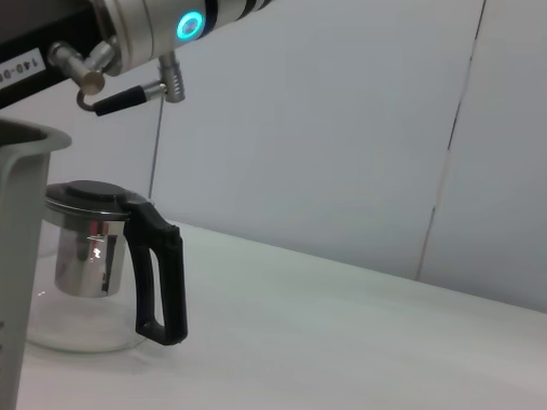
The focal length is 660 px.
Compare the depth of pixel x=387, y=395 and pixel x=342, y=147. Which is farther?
pixel x=342, y=147

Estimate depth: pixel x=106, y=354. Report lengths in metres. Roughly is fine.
0.51m

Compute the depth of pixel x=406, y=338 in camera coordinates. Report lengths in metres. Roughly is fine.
0.67m

